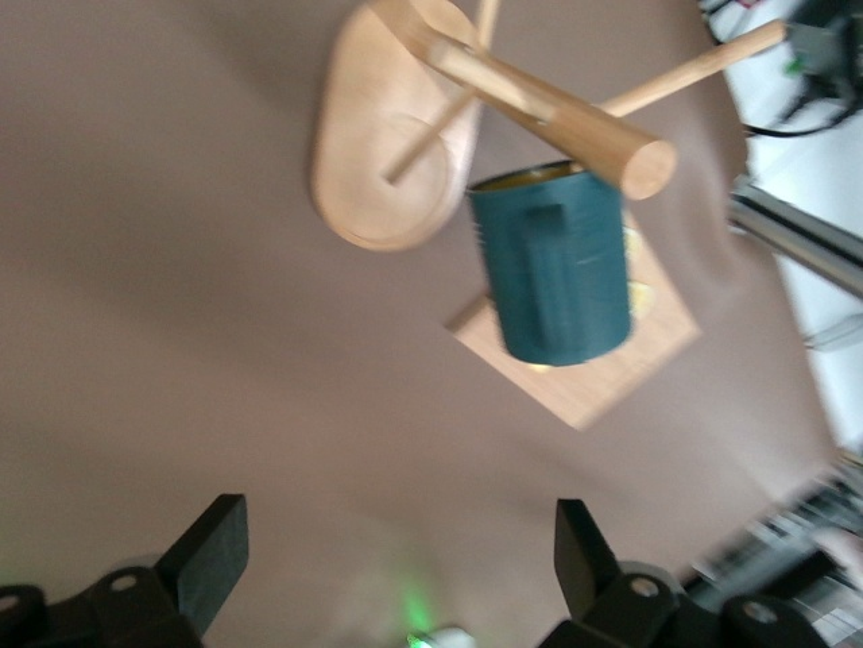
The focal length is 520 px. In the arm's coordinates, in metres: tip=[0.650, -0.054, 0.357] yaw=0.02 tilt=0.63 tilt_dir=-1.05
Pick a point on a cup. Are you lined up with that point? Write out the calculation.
Cup: at (549, 223)
Spot straight below the gripper: (277, 169)
Gap right in the image ≈ 0.099 m
Gap up in the image ≈ 0.047 m (measured parallel to the ground, though from here the point appears below the landing spot)
Image right, in the arm's axes = (cos(yaw), sin(yaw)) = (cos(0.02), sin(0.02)) = (1.000, 0.020)
Image up, in the arm's axes = (-sin(yaw), cos(yaw)) = (-0.020, 1.000)
Move = gap right × image right + gap up × image up = 0.099 × (1.000, 0.020) + 0.047 × (-0.020, 1.000) = (0.098, 0.049) m
Target = tip + move = (0.650, -0.054) + (0.098, 0.049) = (0.748, -0.005) m
Distance to move = √(0.098² + 0.049²) = 0.110 m
Lined up (within 0.02 m)? 0.110 ≥ 0.02, so no
